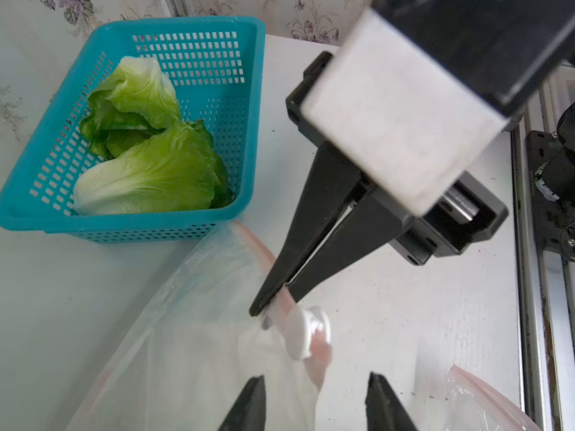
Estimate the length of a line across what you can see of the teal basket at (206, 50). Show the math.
True size ~ 26.7 cm
Opposite edges: (40, 120), (257, 135)
Size in pixels = sqrt((257 - 40)**2 + (135 - 120)**2) = 218 px
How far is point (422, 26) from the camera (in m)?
0.061
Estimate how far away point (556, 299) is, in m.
0.372
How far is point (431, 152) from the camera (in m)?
0.065
